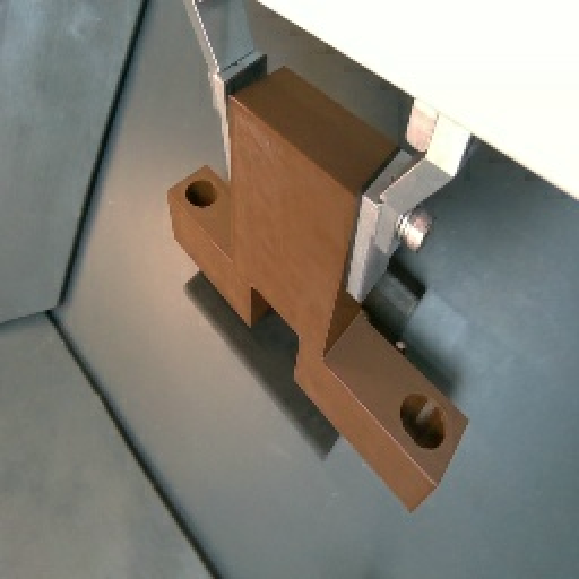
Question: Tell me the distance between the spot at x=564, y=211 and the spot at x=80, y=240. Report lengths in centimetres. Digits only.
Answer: 37.2

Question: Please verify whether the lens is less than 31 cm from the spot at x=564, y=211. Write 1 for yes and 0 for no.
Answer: 1

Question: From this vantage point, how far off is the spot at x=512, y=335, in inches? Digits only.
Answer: 7.2

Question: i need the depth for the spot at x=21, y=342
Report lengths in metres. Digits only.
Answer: 0.347

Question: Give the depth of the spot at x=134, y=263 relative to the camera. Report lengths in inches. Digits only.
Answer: 12.0

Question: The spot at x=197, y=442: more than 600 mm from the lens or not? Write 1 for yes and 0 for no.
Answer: 0

